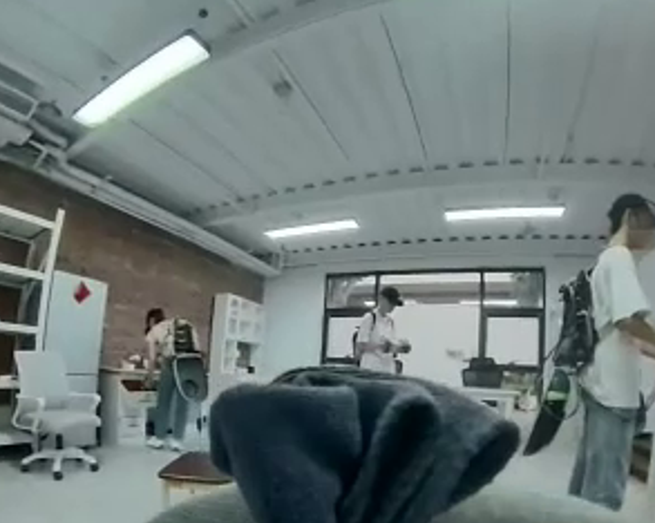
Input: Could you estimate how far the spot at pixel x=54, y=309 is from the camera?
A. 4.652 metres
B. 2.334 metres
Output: B. 2.334 metres
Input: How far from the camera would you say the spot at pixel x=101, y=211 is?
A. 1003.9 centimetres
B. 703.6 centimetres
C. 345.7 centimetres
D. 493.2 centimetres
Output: C. 345.7 centimetres
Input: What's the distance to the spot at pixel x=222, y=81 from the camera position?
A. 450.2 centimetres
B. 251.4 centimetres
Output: B. 251.4 centimetres
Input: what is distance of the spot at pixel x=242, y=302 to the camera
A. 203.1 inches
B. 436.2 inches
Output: A. 203.1 inches
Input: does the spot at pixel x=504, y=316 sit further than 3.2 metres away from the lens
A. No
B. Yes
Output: B. Yes
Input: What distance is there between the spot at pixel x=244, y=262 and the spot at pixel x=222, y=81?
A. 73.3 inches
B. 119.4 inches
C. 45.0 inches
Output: B. 119.4 inches
